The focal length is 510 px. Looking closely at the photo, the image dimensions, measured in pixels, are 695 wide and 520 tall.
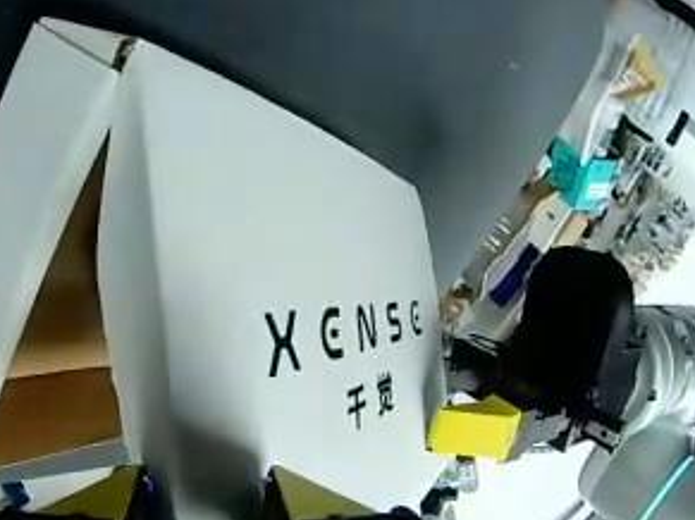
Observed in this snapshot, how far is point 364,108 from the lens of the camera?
25.3 cm

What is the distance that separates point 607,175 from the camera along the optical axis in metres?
1.534

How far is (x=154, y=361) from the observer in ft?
0.351

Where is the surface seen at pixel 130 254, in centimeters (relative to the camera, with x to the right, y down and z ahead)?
(-5.0, -0.2, 10.8)

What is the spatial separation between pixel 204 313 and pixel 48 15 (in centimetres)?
8.9

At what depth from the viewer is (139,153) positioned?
105 millimetres

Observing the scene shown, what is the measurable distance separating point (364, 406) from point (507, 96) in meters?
0.337

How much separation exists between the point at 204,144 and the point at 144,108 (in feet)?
0.066

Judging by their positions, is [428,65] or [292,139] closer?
[292,139]

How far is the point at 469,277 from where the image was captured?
4.506ft

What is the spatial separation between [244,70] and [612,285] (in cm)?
21.4

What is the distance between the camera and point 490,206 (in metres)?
0.622

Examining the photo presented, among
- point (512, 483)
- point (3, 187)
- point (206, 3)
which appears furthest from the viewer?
point (512, 483)

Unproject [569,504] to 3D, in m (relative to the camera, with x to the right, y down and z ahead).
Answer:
(2.383, 2.317, 4.302)

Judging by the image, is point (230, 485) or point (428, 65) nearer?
point (230, 485)

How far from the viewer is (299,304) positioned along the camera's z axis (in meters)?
0.154

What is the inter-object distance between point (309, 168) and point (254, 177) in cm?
3.4

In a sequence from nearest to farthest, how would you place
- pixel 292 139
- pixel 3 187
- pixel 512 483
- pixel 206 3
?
1. pixel 3 187
2. pixel 206 3
3. pixel 292 139
4. pixel 512 483

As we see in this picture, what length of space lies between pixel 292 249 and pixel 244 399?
0.167 ft

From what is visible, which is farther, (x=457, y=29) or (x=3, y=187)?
(x=457, y=29)

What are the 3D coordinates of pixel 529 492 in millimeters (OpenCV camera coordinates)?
(1924, 2194, 4405)

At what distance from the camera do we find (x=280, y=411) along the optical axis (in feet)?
0.452

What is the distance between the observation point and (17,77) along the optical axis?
0.103m
